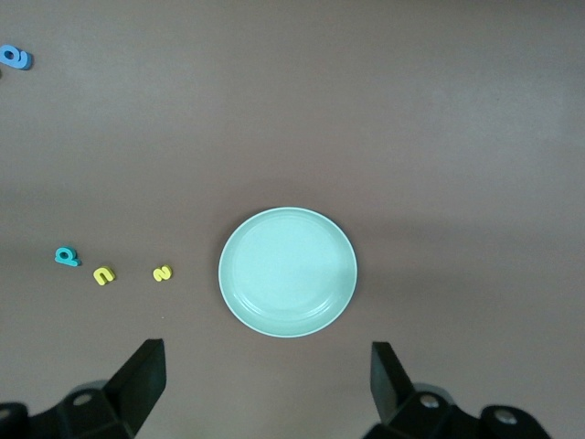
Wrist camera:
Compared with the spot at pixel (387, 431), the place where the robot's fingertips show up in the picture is higher.
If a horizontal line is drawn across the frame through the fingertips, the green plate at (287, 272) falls above it.
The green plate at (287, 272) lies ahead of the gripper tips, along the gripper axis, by 14 in.
